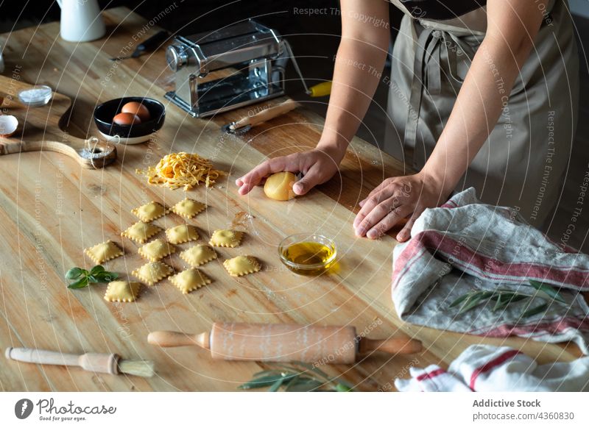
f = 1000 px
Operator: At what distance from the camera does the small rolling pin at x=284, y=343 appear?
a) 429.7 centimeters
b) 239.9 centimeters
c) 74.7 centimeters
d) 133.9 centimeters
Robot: d
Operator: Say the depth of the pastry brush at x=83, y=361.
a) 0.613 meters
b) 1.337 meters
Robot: b
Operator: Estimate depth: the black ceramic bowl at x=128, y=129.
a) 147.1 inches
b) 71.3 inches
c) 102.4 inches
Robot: b
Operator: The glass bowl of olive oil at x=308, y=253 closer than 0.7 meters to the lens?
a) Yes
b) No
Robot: b
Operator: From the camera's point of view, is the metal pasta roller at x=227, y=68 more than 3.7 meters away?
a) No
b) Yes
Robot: a
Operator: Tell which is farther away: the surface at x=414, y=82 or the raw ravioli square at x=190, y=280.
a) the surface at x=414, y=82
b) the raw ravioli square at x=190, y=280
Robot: a
